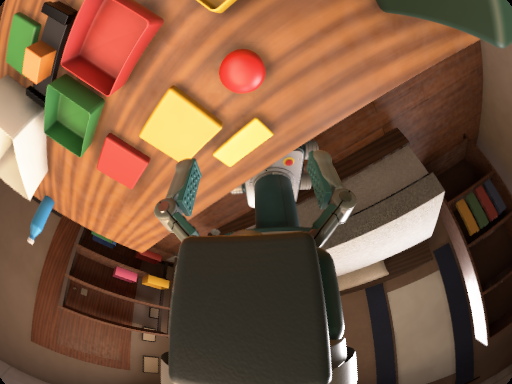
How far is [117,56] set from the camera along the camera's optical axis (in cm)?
20.0

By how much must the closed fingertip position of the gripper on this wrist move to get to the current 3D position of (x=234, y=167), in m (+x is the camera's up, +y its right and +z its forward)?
(0.036, -0.046, 0.304)

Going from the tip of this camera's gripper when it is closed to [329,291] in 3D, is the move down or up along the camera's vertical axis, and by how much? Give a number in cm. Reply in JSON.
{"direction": "down", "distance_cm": 4.9}

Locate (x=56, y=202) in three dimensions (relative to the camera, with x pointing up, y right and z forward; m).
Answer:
(-0.046, -0.869, 0.502)

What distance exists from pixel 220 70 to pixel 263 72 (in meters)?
0.061

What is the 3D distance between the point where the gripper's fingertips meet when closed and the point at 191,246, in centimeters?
8.6

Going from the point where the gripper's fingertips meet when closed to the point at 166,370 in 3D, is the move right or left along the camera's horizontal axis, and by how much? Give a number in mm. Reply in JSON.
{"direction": "left", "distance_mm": 23}

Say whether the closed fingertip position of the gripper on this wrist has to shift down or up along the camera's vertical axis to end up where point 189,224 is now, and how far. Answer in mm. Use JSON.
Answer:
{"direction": "down", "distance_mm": 34}

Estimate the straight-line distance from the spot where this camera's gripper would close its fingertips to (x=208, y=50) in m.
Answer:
0.235

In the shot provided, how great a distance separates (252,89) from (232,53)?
63mm

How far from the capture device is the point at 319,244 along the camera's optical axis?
7.7 cm

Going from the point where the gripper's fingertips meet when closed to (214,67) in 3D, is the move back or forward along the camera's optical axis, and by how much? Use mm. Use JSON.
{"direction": "forward", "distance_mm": 132}

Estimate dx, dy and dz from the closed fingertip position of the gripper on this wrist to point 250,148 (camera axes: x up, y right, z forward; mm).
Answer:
(64, -9, 240)

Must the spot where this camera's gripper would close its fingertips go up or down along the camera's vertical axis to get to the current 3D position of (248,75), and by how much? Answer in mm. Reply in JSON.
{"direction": "up", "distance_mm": 143}

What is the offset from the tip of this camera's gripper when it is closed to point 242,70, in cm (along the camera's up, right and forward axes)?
(14.8, -1.7, 10.6)

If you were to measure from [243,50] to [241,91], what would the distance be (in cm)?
6.3

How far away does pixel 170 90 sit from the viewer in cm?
25.4

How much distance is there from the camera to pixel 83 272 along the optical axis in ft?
5.960

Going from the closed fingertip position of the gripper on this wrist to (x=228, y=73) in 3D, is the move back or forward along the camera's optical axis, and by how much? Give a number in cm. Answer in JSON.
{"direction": "forward", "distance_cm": 11.0}

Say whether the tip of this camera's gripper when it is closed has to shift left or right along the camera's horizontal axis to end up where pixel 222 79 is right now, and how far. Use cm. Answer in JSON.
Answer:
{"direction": "left", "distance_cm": 4.6}
